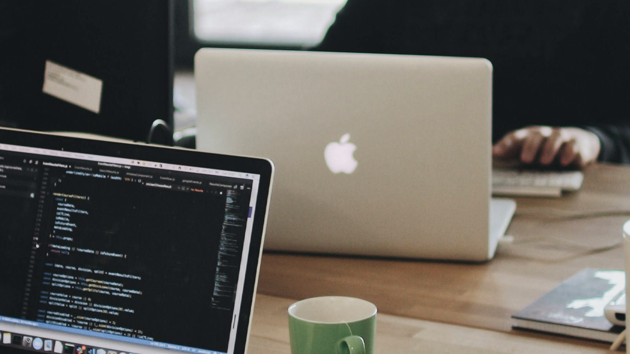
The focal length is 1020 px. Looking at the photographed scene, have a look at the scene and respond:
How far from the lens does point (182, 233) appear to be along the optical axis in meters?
1.03

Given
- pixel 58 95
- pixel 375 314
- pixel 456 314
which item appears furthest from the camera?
pixel 58 95

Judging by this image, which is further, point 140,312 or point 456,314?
point 456,314

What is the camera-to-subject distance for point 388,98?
135 cm

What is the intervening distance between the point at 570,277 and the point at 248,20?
177 inches

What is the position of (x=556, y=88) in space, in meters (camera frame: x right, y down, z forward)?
(0.52, -0.19, 2.23)

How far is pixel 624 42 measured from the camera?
7.11 ft

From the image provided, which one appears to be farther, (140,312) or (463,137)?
(463,137)

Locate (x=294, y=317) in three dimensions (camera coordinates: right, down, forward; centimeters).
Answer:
(-2, 14, 99)

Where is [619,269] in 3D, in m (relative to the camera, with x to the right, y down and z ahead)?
(0.41, 0.13, 1.40)

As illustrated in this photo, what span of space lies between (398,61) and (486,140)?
6.1 inches

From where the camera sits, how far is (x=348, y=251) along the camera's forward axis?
4.72 ft

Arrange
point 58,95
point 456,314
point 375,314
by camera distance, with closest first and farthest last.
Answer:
point 375,314 → point 456,314 → point 58,95

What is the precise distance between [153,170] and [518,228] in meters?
0.71

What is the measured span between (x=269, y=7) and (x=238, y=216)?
4.72m

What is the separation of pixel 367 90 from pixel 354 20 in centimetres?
114

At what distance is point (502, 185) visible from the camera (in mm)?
1722

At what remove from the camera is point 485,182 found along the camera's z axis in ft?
4.49

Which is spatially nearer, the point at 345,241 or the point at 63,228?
the point at 63,228

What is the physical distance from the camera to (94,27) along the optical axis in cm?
146

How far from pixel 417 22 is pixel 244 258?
1485 mm

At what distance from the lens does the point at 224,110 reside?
141 centimetres

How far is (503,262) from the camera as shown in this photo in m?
1.43
